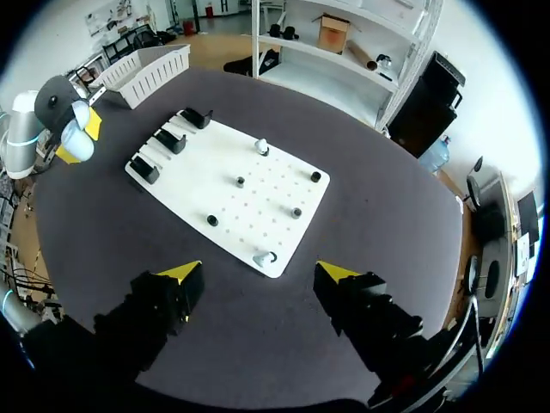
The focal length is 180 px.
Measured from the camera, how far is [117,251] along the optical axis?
0.20 m

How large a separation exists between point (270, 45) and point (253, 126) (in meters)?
1.80

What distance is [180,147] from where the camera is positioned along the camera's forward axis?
0.24 m

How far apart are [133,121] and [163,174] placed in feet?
0.68

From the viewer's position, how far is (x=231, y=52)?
6.340ft

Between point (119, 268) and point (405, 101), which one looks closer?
point (119, 268)

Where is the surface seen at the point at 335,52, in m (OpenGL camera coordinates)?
(0.490, 1.020, -0.862)

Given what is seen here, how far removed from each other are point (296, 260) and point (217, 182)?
0.14 meters

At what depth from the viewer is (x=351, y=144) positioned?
28.6cm

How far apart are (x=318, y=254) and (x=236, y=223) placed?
4.22 inches

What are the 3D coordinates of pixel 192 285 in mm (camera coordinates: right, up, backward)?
(-40, -47, -88)

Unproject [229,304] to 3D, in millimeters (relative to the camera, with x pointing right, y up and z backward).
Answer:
(-40, -120, -184)

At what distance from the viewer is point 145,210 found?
0.736ft

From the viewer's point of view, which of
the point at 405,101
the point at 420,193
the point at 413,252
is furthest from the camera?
the point at 405,101

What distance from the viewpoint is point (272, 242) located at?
8.22 inches

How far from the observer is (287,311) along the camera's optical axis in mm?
183

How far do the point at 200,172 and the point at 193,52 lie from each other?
120.71 inches

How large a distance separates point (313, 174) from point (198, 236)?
0.17 meters

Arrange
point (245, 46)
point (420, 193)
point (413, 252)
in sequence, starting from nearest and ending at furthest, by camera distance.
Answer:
1. point (413, 252)
2. point (420, 193)
3. point (245, 46)

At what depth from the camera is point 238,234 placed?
0.691 feet

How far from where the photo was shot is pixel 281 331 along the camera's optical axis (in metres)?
0.17

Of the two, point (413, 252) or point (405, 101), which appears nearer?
point (413, 252)
